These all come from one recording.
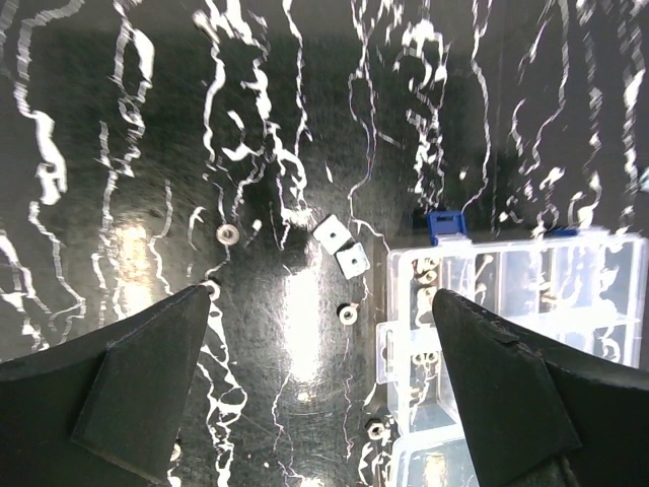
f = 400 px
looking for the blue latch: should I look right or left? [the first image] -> right
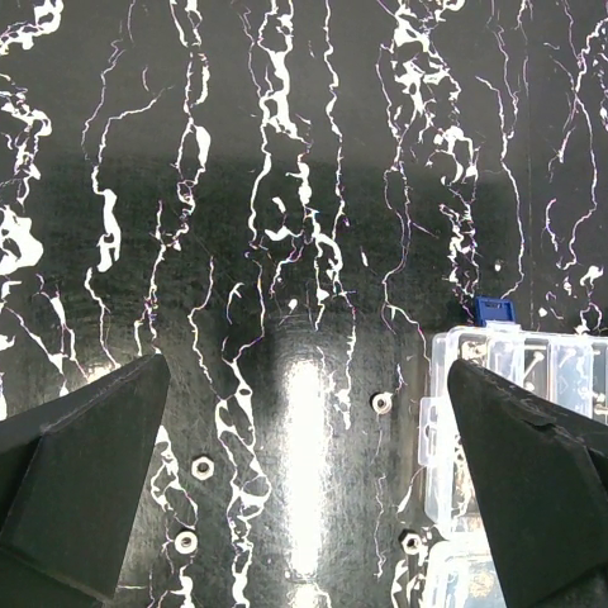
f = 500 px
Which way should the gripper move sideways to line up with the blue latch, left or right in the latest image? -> right
